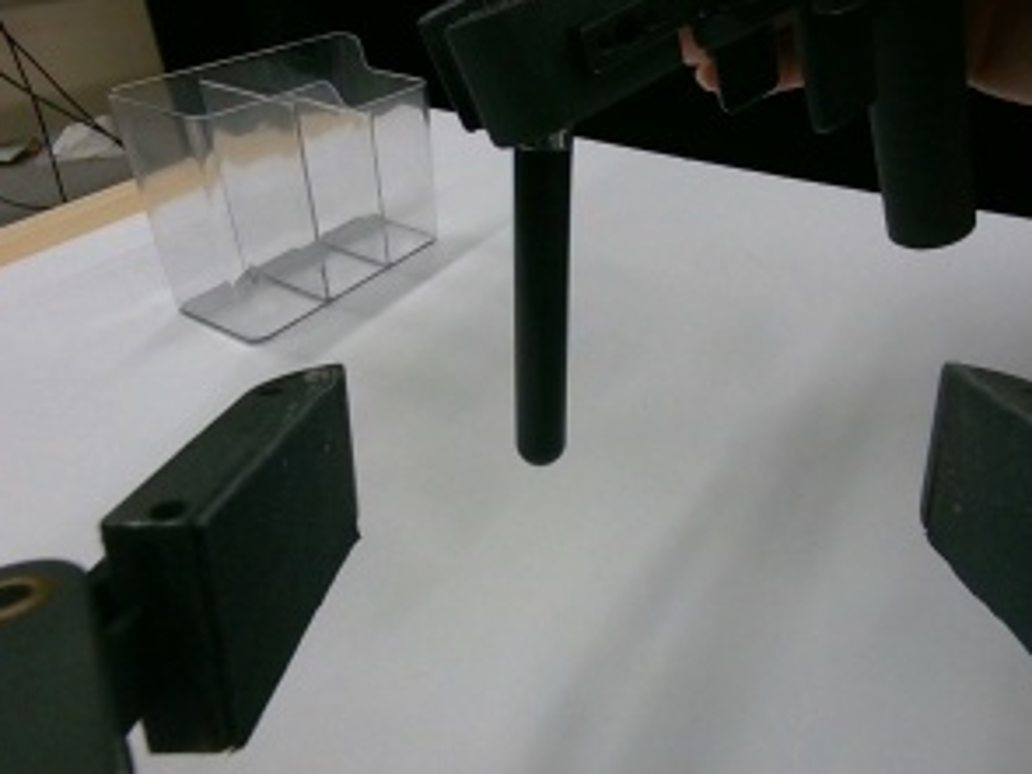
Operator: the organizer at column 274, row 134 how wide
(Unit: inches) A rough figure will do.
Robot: About 5 in.
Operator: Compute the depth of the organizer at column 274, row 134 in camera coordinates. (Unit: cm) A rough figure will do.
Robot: 31 cm from the camera.
